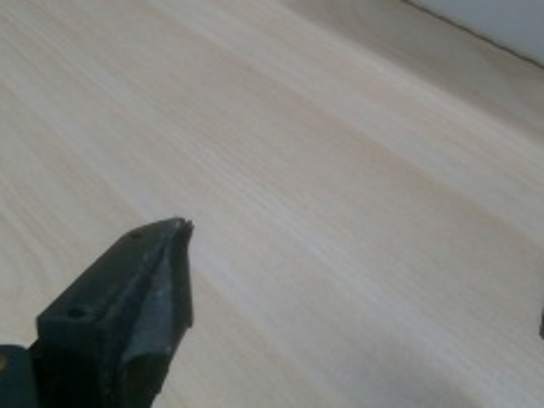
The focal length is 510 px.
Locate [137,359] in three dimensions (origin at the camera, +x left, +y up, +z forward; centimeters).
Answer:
(2.0, -2.3, 7.6)

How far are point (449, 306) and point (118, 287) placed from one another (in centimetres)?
10.9

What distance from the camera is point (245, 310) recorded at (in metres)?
0.163

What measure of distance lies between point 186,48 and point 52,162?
0.260 ft

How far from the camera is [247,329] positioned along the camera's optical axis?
0.520ft

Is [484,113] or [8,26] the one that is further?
[8,26]

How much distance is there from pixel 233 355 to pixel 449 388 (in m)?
0.064

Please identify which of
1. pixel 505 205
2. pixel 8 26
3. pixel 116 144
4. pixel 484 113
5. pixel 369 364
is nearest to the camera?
pixel 369 364

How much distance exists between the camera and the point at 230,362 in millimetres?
154

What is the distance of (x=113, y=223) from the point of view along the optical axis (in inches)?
7.51

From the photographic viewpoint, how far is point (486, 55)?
210mm

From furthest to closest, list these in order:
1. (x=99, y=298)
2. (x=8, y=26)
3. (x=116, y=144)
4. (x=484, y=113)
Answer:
(x=8, y=26), (x=116, y=144), (x=484, y=113), (x=99, y=298)

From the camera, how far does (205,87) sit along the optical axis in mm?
225

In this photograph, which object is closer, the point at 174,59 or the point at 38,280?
the point at 38,280

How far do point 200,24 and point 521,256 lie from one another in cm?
18.0

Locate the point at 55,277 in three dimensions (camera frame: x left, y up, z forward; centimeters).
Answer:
(7.4, -2.5, 18.2)

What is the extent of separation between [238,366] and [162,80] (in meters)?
0.135

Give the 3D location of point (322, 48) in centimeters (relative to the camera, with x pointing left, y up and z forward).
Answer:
(-2.3, 7.0, 22.8)

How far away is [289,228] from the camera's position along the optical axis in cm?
17.7

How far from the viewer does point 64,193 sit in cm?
20.3

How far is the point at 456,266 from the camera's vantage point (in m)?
0.158

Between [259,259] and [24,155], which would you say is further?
[24,155]
